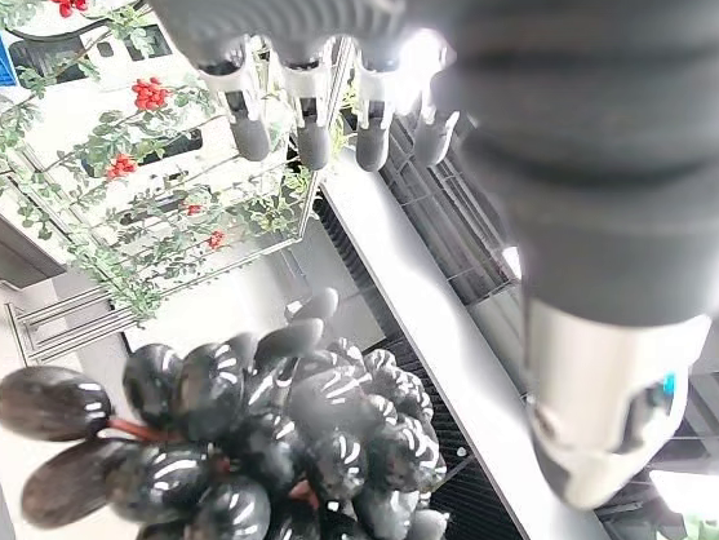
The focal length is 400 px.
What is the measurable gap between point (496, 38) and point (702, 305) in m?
0.060

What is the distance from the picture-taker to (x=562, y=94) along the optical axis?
6.2 centimetres

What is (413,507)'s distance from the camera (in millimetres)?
142

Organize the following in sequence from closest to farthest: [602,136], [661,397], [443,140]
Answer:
[602,136]
[661,397]
[443,140]

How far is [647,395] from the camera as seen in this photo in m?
0.087

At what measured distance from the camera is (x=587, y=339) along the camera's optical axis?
81 millimetres

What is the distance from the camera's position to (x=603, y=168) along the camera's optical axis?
0.065 m

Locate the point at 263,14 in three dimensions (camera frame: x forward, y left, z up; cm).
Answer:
(7.8, 1.8, 4.8)

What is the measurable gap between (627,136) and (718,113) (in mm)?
11

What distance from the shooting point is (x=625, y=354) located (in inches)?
3.13

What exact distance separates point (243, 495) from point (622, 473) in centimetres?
10.0

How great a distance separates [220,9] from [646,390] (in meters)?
0.116

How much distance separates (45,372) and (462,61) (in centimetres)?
15.4

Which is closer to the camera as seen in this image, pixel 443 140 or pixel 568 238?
pixel 568 238

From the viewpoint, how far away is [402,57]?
0.426 ft

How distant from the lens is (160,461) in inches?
4.61

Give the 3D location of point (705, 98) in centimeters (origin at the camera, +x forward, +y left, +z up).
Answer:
(5.5, -4.7, 2.3)

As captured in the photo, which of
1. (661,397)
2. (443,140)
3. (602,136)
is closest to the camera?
(602,136)

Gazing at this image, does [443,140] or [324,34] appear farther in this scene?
[443,140]

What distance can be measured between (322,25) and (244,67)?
0.170ft

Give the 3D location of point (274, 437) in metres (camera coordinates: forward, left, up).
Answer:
(0.126, 0.027, -0.052)

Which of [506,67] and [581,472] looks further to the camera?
[581,472]

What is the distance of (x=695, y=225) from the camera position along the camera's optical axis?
64 mm
